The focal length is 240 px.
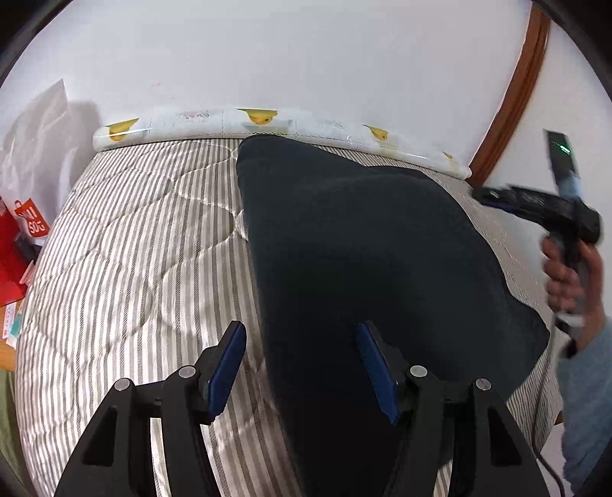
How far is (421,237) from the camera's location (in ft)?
0.565

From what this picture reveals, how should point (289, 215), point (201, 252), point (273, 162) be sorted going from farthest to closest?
point (273, 162), point (201, 252), point (289, 215)

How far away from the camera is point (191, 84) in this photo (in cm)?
27.3

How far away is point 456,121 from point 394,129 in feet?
0.710

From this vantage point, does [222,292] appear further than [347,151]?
No

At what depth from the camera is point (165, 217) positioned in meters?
0.207

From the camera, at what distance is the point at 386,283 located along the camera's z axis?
0.142 m

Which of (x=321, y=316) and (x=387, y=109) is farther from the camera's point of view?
(x=387, y=109)

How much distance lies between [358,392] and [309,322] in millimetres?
46

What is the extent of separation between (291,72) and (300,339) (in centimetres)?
42.2

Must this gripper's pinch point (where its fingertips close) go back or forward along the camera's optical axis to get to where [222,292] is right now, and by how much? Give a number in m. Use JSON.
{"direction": "forward", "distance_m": 0.045}

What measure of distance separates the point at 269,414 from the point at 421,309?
0.118 meters

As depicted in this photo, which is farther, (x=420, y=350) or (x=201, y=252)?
(x=201, y=252)

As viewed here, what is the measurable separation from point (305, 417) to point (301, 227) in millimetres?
121

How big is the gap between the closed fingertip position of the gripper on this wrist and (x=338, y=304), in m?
0.024

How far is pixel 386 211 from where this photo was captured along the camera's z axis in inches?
7.28

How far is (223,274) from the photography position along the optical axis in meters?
0.186

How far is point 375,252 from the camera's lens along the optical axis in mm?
156

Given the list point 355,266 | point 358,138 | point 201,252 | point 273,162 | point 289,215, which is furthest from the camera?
point 358,138

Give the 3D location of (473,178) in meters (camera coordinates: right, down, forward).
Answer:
(0.563, -0.287, 0.588)

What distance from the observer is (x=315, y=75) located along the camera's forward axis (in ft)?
1.057

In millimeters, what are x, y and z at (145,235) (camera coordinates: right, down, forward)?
(-152, -29, 189)

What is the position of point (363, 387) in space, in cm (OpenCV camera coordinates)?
(3.1, 6.3, 10.6)

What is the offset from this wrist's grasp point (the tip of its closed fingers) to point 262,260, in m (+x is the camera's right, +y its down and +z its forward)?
(-0.025, -0.037, 0.013)

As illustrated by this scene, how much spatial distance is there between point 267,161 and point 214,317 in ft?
0.537

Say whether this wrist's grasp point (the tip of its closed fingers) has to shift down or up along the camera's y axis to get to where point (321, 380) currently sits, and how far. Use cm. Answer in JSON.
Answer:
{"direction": "down", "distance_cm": 2.2}

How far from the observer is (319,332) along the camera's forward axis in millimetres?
121
